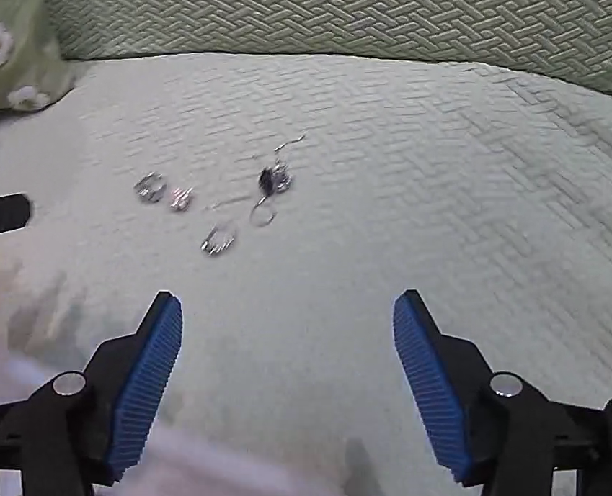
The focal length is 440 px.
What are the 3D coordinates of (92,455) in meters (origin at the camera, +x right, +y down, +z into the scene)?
(-0.036, 0.038, 0.066)

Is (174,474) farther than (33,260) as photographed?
No

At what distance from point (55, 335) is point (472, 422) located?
0.317 meters

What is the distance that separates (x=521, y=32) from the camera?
0.315m

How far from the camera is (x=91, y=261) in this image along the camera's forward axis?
322mm

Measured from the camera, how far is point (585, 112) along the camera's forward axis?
0.964ft

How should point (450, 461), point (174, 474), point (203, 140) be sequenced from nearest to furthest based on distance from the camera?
point (450, 461), point (174, 474), point (203, 140)

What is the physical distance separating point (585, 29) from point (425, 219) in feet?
0.741

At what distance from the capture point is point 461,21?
0.326 m

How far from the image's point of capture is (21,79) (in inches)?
15.07

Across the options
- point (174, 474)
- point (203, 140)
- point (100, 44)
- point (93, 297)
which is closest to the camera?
point (174, 474)

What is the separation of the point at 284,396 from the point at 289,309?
0.057 meters

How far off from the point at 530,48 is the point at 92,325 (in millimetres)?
423

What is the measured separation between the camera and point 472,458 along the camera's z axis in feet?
0.226

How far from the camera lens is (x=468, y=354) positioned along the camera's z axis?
93 millimetres

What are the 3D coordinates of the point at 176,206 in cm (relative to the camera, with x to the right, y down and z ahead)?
(-9.9, -3.1, 33.2)

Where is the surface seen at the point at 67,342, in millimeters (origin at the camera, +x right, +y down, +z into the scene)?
(-176, 77, 296)

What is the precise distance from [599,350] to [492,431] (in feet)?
0.690

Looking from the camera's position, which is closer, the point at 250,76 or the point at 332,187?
the point at 332,187

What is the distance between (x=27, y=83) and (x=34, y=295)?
242 millimetres

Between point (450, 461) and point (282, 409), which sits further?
point (282, 409)

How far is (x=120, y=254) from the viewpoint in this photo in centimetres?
32.2

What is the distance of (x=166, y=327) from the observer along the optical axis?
109 millimetres
